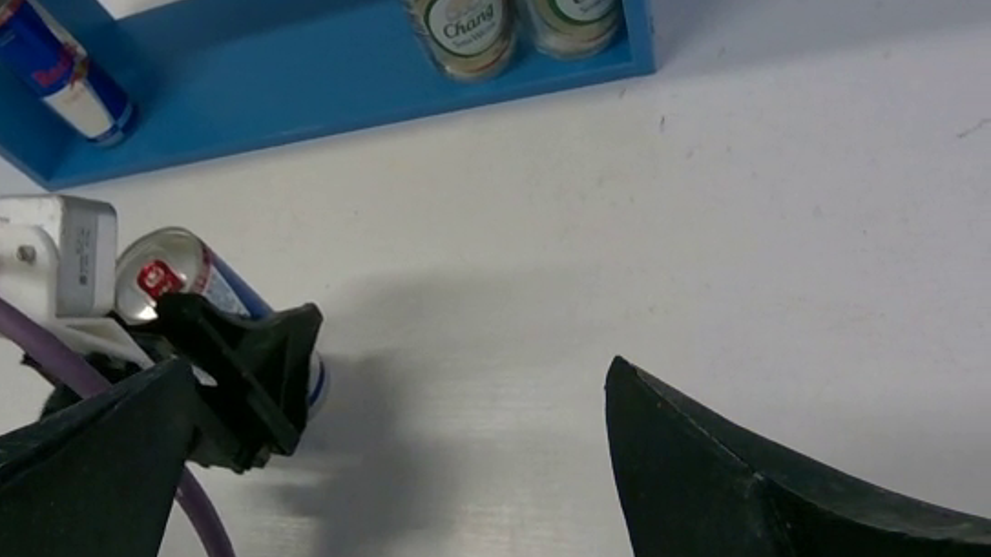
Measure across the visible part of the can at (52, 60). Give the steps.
Actual span ~ 4.8 cm
Opposite edges: (29, 87), (72, 39)
Span in the image = sqrt((72 - 29)**2 + (87 - 39)**2) = 64 px
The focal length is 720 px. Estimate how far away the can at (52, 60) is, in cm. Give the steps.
Depth = focal length * actual span / span in the image = 720 * 4.8 / 64 = 54.0 cm
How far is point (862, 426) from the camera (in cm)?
31.1
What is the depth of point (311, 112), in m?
0.530
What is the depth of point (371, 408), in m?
0.406
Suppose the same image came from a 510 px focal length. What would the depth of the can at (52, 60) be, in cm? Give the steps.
Depth = focal length * actual span / span in the image = 510 * 4.8 / 64 = 38.2 cm
